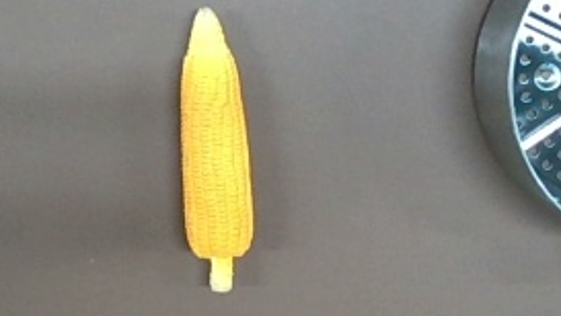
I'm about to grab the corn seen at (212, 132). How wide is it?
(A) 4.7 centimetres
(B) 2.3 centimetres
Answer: A
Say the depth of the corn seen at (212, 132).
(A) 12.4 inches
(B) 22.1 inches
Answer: B
